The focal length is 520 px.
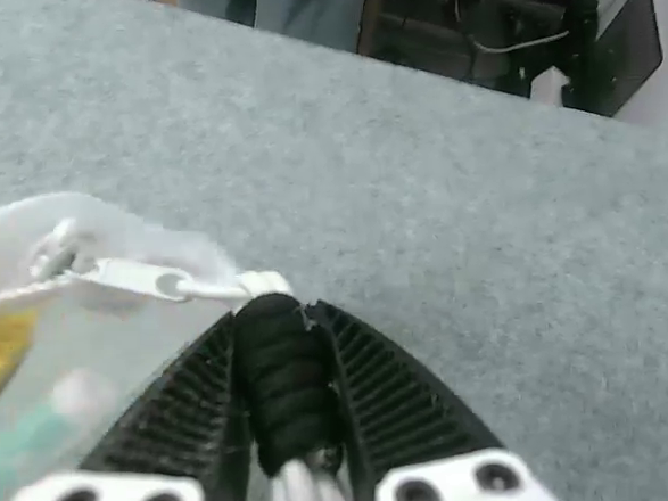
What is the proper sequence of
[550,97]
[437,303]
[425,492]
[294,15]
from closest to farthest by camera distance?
1. [425,492]
2. [437,303]
3. [294,15]
4. [550,97]

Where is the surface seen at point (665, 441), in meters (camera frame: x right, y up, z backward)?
(0.211, -0.121, -0.328)

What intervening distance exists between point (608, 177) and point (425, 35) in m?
1.039

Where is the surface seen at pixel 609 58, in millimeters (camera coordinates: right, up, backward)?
(585, 408, -1092)

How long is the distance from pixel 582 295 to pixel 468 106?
0.581 ft

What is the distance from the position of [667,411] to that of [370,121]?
0.958 ft

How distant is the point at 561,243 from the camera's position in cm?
38.2

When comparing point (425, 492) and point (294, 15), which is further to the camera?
point (294, 15)

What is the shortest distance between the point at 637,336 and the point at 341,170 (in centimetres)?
23.9

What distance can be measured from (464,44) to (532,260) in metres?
1.108

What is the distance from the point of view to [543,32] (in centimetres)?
134.9

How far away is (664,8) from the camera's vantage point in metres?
0.939

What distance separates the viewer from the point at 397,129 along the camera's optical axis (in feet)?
1.357

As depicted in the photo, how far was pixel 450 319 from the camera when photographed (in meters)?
0.349

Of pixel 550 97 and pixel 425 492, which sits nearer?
pixel 425 492

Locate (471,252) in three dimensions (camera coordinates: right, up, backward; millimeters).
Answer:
(99, -1, -372)

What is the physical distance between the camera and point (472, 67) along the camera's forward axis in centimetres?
129.4

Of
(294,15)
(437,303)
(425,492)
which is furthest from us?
(294,15)

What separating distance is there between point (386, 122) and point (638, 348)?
0.246 meters

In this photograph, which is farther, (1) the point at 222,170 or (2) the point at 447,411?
(1) the point at 222,170

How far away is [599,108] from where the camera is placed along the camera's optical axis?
1083 mm

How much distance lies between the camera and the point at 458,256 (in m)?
0.369

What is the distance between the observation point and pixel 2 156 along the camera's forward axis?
37.2 cm
